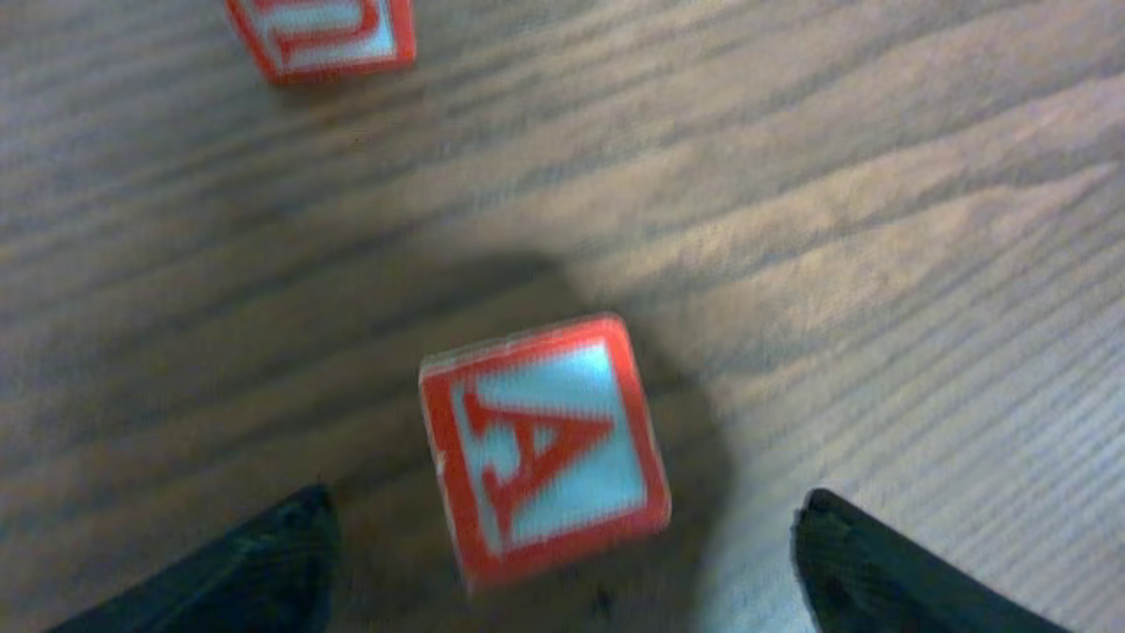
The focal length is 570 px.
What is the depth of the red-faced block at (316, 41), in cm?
9.8
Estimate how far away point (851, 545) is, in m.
0.077
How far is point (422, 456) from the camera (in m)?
0.104
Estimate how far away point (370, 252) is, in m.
0.109
